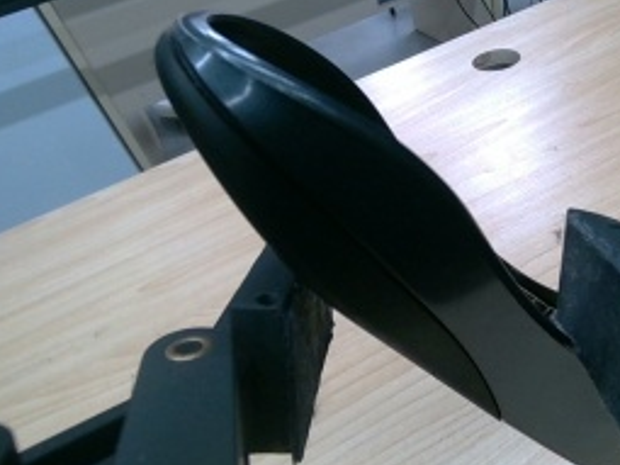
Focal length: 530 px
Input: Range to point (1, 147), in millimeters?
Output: 1365 mm
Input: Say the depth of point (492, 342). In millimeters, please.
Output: 83 mm
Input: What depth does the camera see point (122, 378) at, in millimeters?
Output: 355 mm
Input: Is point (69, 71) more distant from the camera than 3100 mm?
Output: no
